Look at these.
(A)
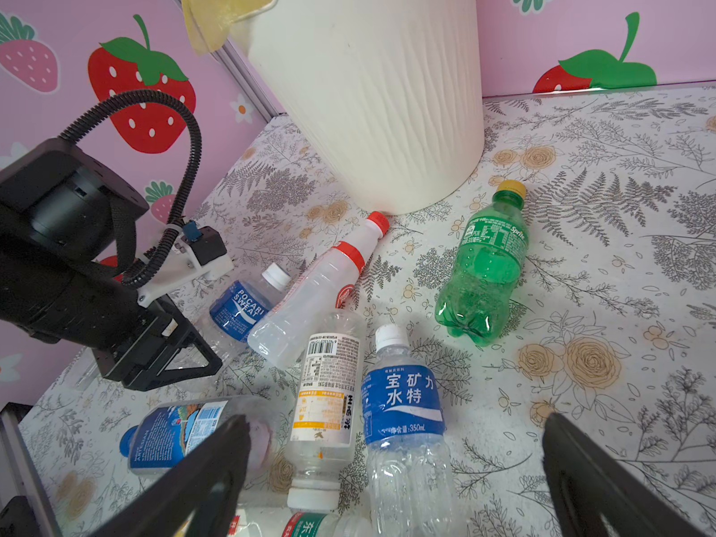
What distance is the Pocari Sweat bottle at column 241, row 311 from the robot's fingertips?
299 millimeters
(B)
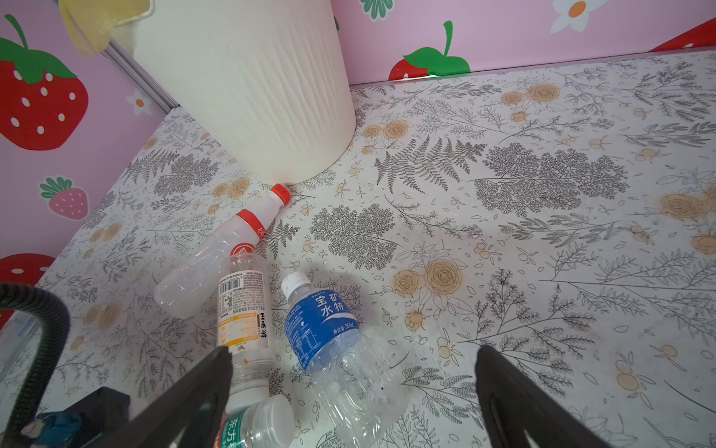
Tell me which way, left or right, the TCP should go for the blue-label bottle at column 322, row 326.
left
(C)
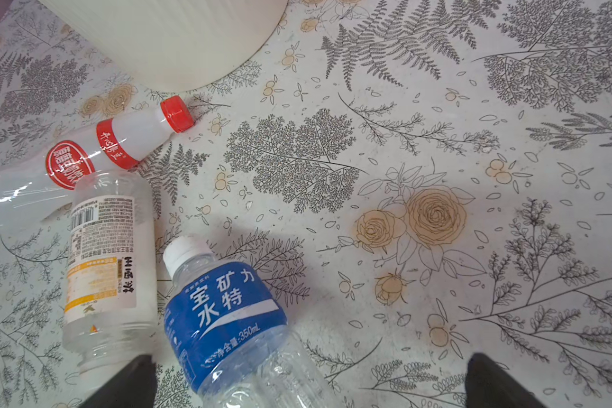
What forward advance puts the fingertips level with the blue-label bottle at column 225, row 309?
71 millimeters
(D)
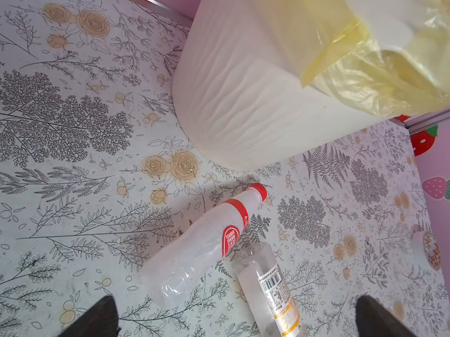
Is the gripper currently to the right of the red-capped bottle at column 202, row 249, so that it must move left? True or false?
true
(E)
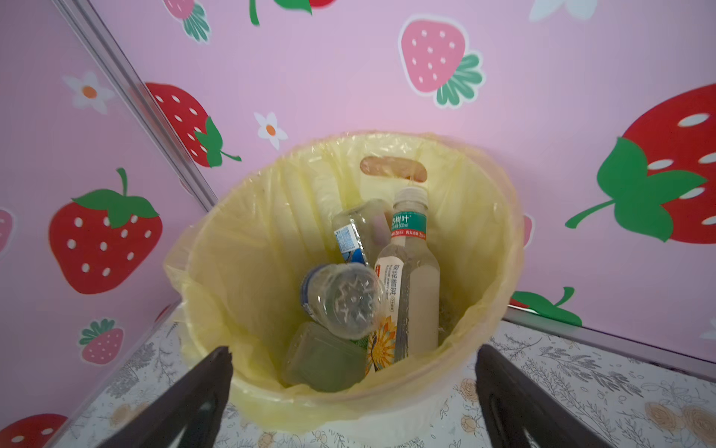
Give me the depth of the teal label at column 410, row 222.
280 millimeters
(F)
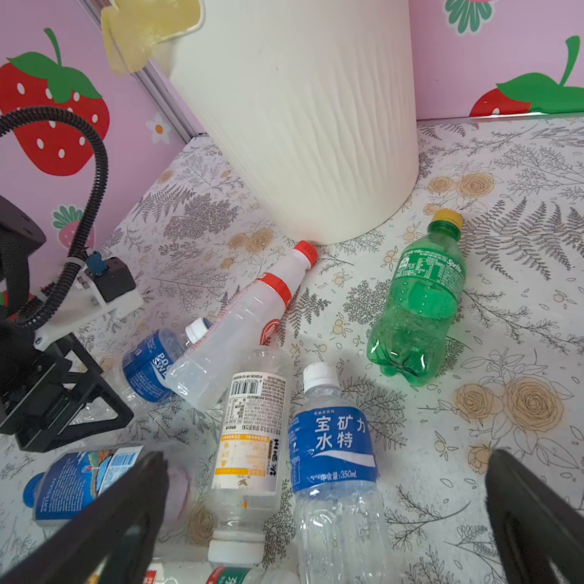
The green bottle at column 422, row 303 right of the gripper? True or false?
true
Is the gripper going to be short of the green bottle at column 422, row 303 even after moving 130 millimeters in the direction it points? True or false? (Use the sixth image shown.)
true
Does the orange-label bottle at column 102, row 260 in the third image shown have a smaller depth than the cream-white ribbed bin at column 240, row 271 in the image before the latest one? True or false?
true
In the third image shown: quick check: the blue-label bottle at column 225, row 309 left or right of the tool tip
left
